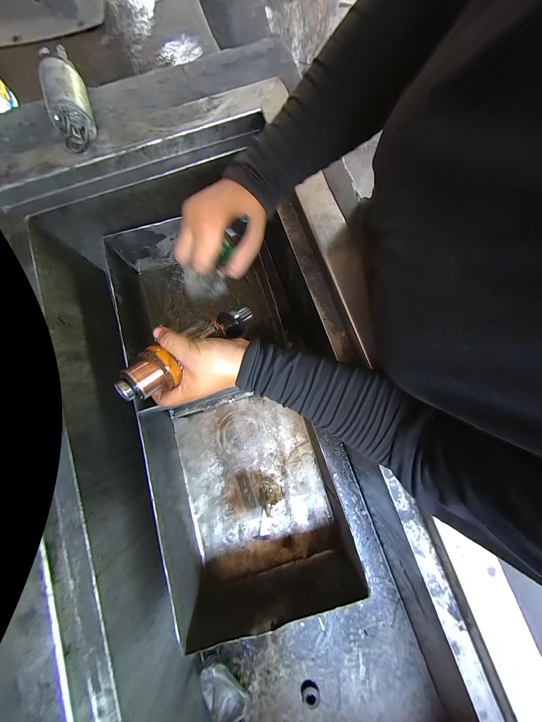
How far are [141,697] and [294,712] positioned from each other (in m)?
0.29

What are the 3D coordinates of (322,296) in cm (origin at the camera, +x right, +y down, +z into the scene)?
(7.4, -9.4, 34.3)

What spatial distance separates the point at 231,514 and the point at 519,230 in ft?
1.76

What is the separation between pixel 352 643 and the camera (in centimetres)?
42.5

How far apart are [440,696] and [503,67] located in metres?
0.82

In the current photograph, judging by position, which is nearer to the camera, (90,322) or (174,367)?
(174,367)

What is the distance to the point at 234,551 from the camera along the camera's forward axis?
447 millimetres

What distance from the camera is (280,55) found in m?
0.38

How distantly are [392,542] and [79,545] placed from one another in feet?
1.45

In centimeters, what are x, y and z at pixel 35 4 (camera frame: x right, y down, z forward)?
(-54.0, -81.8, 54.0)

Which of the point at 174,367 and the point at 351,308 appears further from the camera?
the point at 351,308

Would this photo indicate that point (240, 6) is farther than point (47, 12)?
Yes

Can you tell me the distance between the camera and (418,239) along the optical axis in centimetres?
15.7

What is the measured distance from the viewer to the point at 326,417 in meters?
0.24

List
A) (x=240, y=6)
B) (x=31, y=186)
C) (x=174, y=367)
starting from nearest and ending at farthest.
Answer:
1. (x=174, y=367)
2. (x=31, y=186)
3. (x=240, y=6)

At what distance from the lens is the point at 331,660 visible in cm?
42.5

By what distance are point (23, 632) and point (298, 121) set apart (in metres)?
0.59

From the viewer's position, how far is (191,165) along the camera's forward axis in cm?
38.8

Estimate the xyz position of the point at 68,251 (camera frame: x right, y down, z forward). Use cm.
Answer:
(-38.5, -20.9, 44.9)

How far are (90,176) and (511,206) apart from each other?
1.735ft

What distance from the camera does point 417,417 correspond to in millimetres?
207

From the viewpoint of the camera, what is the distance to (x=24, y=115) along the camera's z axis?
1.195 ft

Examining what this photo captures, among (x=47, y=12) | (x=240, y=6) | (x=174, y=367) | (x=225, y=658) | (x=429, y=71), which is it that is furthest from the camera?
(x=240, y=6)
